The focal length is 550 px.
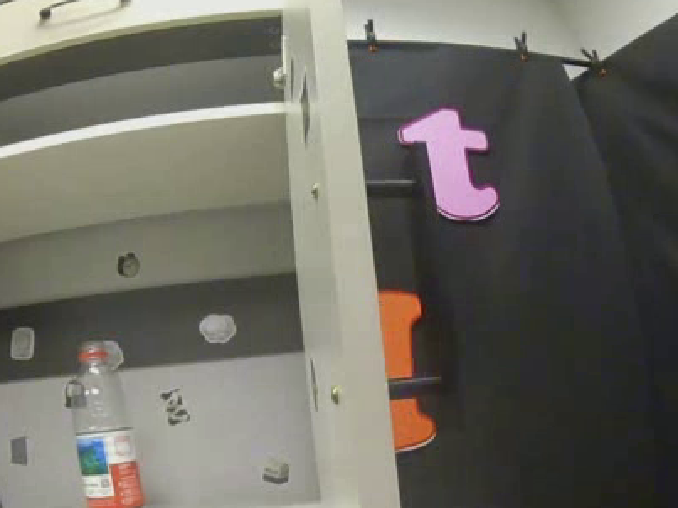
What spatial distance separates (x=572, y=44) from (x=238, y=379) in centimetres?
177.2

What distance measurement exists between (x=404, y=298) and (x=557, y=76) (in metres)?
0.732

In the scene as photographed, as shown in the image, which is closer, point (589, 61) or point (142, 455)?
point (142, 455)

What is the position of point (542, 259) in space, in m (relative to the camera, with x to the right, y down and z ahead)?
(0.384, -0.001, 0.977)

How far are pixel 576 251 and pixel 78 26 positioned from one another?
36.65 inches

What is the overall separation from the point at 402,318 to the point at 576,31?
1.567 metres

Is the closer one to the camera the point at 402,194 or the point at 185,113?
the point at 185,113

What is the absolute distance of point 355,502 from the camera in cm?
17.8

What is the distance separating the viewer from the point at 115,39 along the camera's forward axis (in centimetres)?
54.8

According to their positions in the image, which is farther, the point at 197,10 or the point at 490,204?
the point at 490,204

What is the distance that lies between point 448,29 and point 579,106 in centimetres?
70.3

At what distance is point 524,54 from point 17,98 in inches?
42.02

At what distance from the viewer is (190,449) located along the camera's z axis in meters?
0.650

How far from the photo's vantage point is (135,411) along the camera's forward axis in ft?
2.171

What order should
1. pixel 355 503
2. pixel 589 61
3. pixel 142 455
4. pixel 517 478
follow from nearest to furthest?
pixel 355 503, pixel 142 455, pixel 517 478, pixel 589 61

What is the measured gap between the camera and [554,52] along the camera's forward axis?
122.0 cm

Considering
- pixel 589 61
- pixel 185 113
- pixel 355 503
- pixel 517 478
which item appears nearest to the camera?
pixel 355 503

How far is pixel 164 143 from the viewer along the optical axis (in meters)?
0.554

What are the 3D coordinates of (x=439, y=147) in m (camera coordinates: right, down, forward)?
(0.196, -0.250, 1.054)

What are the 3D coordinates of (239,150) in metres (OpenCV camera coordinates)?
(-0.111, -0.137, 0.598)

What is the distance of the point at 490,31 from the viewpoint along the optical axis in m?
1.636

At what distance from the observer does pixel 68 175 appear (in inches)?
22.51

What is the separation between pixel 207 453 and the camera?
0.650 meters
